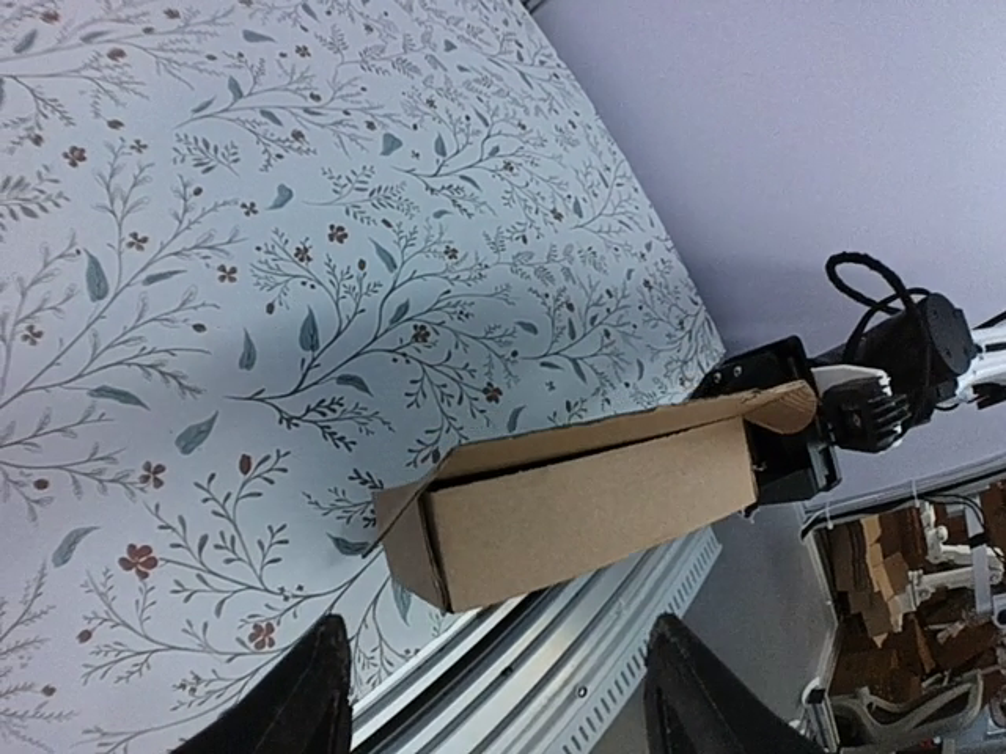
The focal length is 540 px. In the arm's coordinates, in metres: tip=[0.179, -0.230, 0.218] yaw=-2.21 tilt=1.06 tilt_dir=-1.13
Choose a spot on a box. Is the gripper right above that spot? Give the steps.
Box: pixel (519, 514)
Spot straight below the gripper: (233, 601)
Error right in the image: about 0.074 m
Error up in the image: about 0.045 m
Image right, in the arm's axes = (cos(yaw), sin(yaw)) = (cos(-2.21), sin(-2.21)) = (-0.597, -0.803)
Image up, in the arm's axes = (-sin(yaw), cos(yaw)) = (0.803, -0.597)
Move = error right * image right + error up * image up = 0.074 * (-0.597, -0.803) + 0.045 * (0.803, -0.597) = (-0.008, -0.086) m
Target = tip + move = (0.179, -0.230) + (-0.008, -0.086) = (0.171, -0.316) m
Distance to move = sqrt((-0.008)^2 + (-0.086)^2) = 0.086 m
Lined up (within 0.02 m)? 0.086 >= 0.02, so no
